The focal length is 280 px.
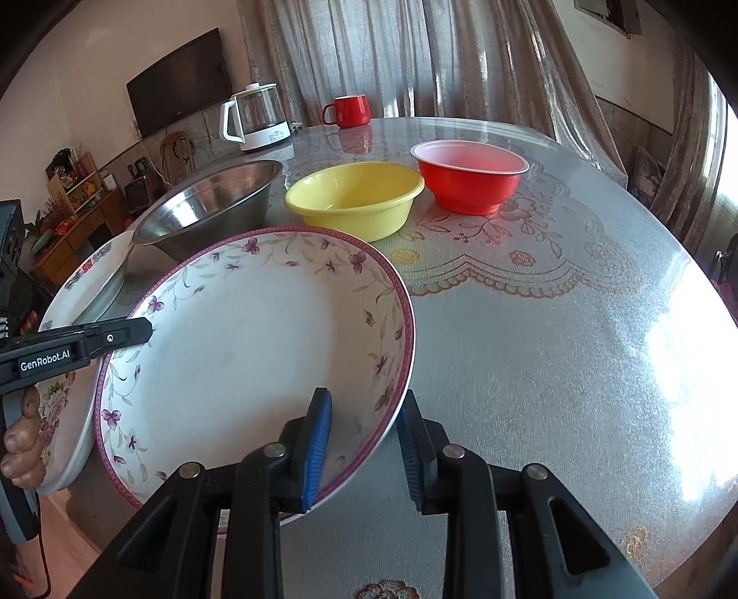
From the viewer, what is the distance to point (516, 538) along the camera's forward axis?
5.1cm

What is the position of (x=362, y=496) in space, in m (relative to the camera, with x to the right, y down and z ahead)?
(0.000, 0.074, 0.104)

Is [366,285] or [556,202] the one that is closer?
[366,285]

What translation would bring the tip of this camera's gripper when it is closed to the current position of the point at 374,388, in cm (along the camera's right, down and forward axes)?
(0.4, -0.6, -0.2)

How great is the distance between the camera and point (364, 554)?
0.09 meters

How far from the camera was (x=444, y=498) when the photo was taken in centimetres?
6.3

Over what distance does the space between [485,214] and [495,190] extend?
0.117 ft

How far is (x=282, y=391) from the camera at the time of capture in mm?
137

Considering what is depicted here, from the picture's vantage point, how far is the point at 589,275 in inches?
6.82

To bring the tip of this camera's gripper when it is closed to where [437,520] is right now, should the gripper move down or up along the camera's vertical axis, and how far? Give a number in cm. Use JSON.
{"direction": "down", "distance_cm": 4.5}

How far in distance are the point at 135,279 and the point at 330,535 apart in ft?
1.09

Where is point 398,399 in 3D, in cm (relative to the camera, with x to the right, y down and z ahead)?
(1.3, 2.9, 10.3)

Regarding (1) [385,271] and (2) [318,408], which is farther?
(1) [385,271]

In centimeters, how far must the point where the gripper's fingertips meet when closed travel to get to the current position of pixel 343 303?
6.1

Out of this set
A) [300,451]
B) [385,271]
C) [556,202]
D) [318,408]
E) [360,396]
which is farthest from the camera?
[556,202]

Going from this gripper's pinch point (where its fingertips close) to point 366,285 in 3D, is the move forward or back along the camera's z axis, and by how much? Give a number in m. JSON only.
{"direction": "forward", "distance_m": 0.031}

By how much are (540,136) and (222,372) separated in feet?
2.71

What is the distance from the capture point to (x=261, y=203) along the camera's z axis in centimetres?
23.1

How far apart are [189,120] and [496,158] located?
7.781 feet

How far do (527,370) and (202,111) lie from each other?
7.988 feet

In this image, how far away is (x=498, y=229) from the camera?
22.1cm

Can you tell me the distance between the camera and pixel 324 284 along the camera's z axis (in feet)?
0.59

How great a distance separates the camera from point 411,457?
79 millimetres

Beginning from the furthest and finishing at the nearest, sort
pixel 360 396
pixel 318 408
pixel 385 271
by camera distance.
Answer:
pixel 385 271 → pixel 360 396 → pixel 318 408

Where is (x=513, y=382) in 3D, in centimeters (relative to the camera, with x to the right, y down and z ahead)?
(7.8, 3.1, 12.9)

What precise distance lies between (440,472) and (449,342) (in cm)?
9.0
